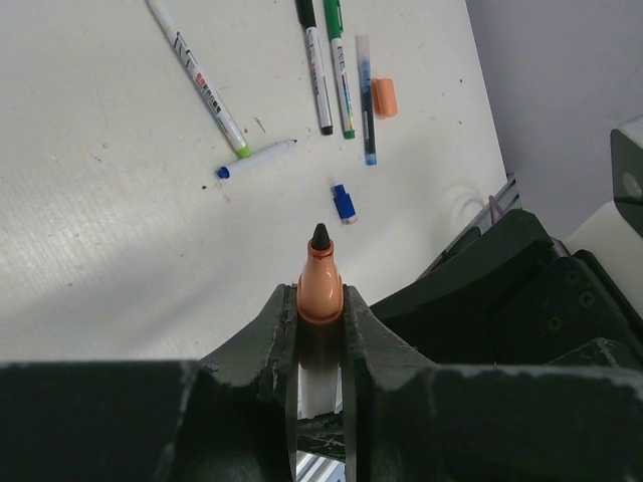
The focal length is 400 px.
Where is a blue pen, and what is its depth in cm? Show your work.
Pixel: (363, 39)
Opposite edges: (361, 35), (372, 165)
Size in the image = sqrt((372 - 361)^2 + (165 - 35)^2) = 130 px
Physical size ≈ 14.4 cm
Distance = focal length * physical size / size in the image = 400 * 14.4 / 130 = 44.3 cm
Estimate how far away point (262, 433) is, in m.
0.06
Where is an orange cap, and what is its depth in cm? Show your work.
Pixel: (383, 85)
Opposite edges: (383, 79), (387, 117)
Size in the image = sqrt((387 - 383)^2 + (117 - 79)^2) = 38 px
Physical size ≈ 4.1 cm
Distance = focal length * physical size / size in the image = 400 * 4.1 / 38 = 43.2 cm
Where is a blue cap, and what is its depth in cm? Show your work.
Pixel: (343, 198)
Opposite edges: (337, 185), (350, 223)
Size in the image = sqrt((350 - 337)^2 + (223 - 185)^2) = 40 px
Physical size ≈ 4.0 cm
Distance = focal length * physical size / size in the image = 400 * 4.0 / 40 = 40.0 cm
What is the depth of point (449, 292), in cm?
16.3
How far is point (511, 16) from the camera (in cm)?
62.1
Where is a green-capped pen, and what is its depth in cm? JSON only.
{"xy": [332, 14], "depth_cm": 38.8}
